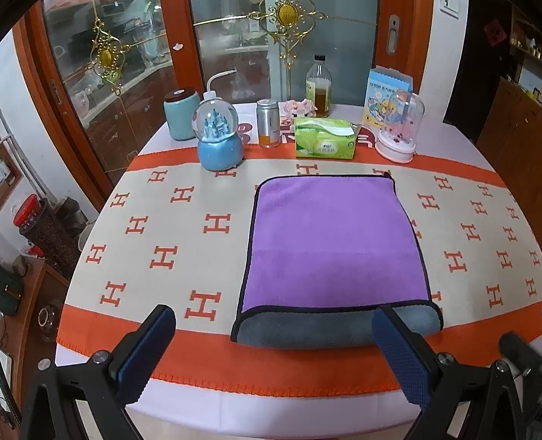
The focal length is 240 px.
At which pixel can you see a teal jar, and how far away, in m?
(181, 114), 0.556 m

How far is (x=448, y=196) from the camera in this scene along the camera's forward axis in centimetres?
44.1

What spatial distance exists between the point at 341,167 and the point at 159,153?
1.566 feet

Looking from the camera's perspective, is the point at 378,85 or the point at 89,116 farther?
the point at 89,116

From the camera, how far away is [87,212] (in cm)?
121.3

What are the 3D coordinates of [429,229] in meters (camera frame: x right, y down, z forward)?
(0.308, 0.012, 0.382)

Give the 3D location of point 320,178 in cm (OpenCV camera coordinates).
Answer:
(9.9, -8.5, 46.4)

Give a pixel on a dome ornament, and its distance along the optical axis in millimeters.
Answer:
(399, 131), 478 millimeters

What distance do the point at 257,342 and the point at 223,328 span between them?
0.181 feet

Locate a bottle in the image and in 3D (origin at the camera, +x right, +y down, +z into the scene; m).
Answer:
(318, 87), at (0.133, -0.383, 0.589)

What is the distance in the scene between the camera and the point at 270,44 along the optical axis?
63.7 centimetres

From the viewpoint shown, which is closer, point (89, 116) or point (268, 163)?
point (268, 163)

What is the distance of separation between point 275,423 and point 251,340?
116 mm

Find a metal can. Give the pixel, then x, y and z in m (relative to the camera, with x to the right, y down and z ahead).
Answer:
(267, 122), at (-0.007, -0.226, 0.513)

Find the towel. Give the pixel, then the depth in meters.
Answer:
(333, 245), 0.362 meters

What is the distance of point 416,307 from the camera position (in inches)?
10.82

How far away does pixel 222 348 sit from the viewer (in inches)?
10.69

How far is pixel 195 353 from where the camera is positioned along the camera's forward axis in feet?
0.875

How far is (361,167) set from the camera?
499mm

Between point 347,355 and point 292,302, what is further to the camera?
point 292,302

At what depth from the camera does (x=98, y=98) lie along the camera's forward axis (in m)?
0.748

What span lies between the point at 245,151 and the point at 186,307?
386 millimetres

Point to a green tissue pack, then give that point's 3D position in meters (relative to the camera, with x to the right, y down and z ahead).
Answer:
[326, 138], at (0.119, -0.177, 0.479)
